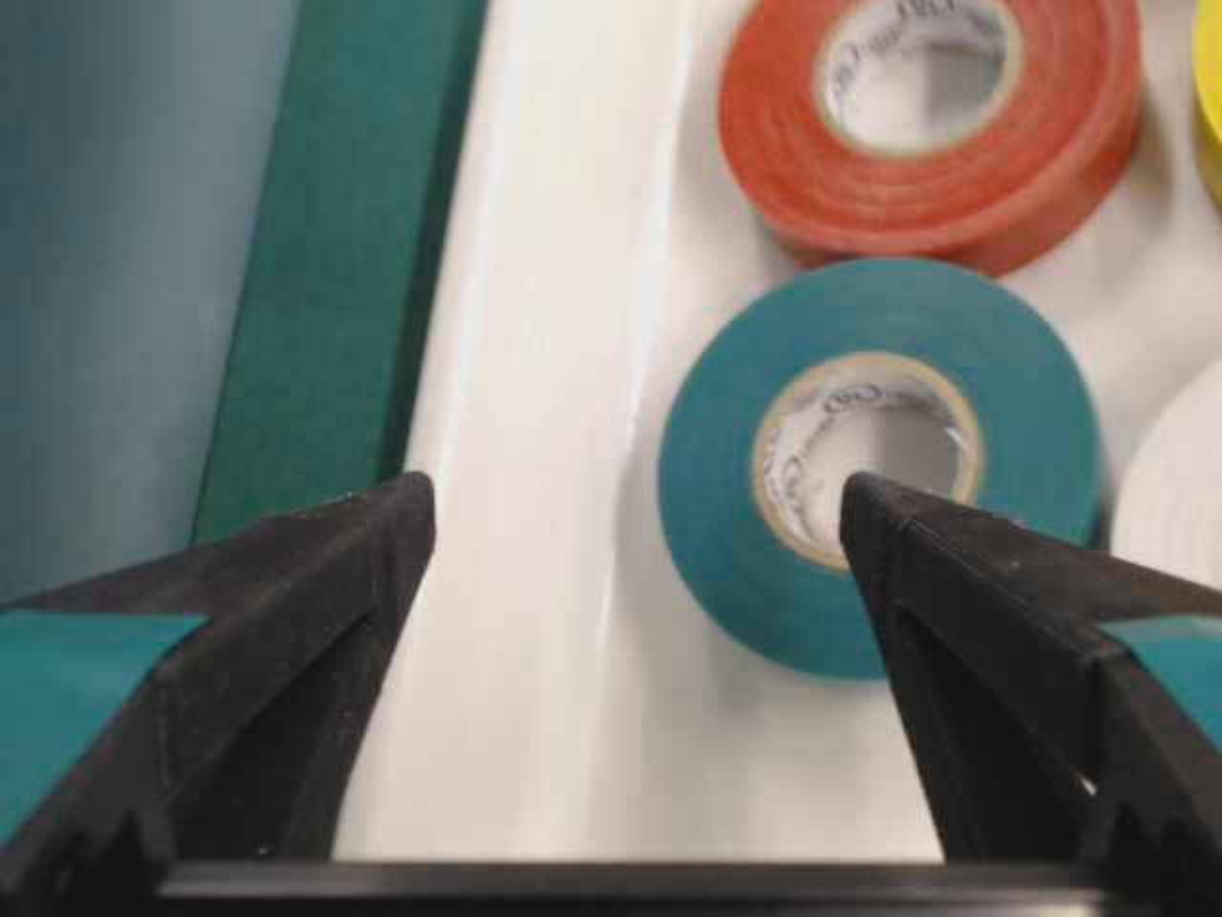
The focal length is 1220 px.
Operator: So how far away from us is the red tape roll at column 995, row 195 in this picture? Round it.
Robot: roughly 0.20 meters
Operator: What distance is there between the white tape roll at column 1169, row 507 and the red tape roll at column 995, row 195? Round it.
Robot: roughly 0.06 meters
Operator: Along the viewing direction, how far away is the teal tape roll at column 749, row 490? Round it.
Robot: roughly 0.20 meters
